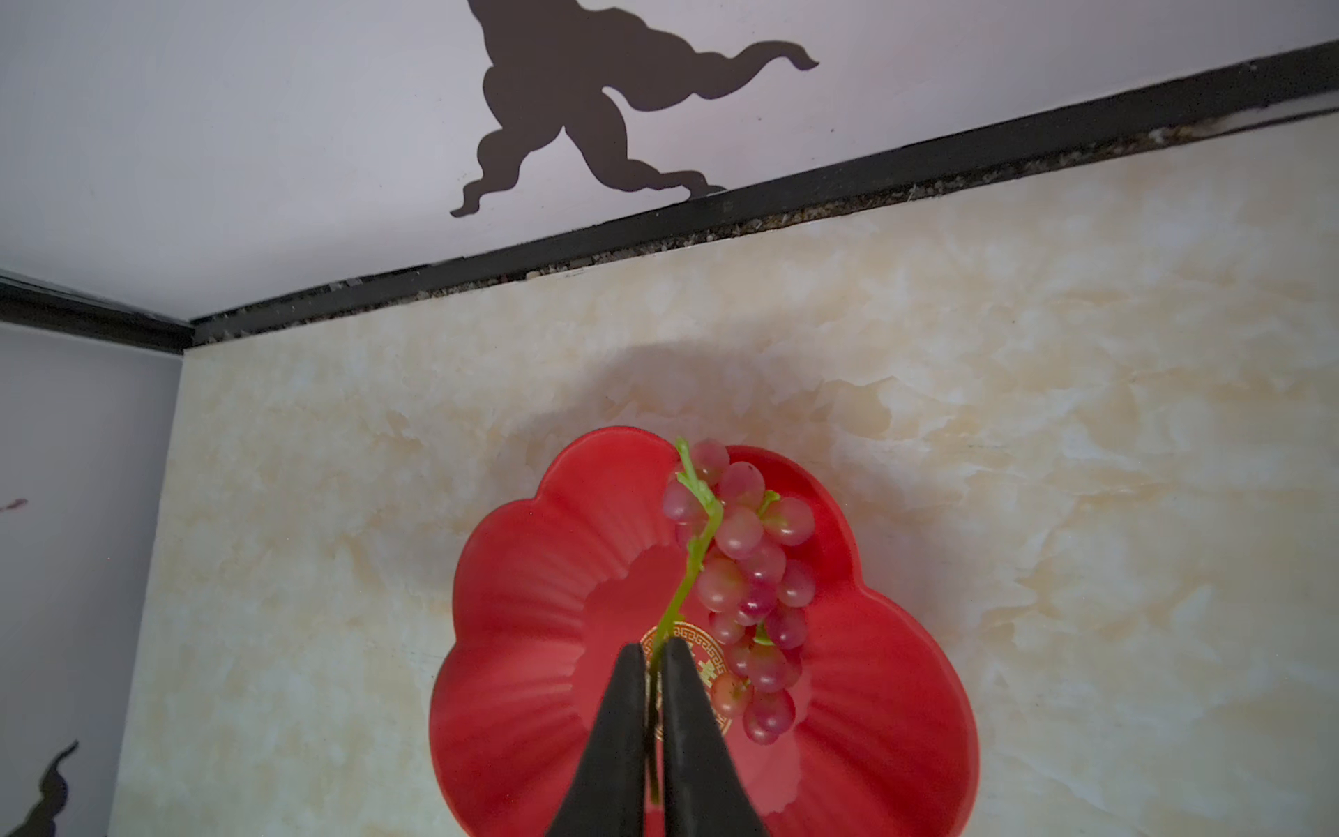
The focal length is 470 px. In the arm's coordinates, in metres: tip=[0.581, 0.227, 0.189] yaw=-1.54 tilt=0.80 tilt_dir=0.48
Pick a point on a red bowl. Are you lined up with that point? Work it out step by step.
Red bowl: pixel (569, 570)
Spot straight below the gripper: (754, 592)
Offset right in the picture ≈ -0.118 m
Offset up in the picture ≈ -0.001 m
Picture right, in the arm's axes = (cos(yaw), sin(yaw)) = (cos(-1.54), sin(-1.54)) = (0.031, -1.000)
Picture up, in the arm's axes = (-sin(yaw), cos(yaw)) = (1.000, 0.031)
Move = offset right * picture right + offset up * picture up = -0.118 * (0.031, -1.000) + (-0.001) * (1.000, 0.031) = (-0.005, 0.118) m
Target = tip + move = (0.581, 0.227) + (-0.005, 0.118) = (0.576, 0.345) m
Distance to move = sqrt((-0.005)^2 + 0.118^2) = 0.118 m
Lined up (within 0.02 m)? 0.118 >= 0.02, so no
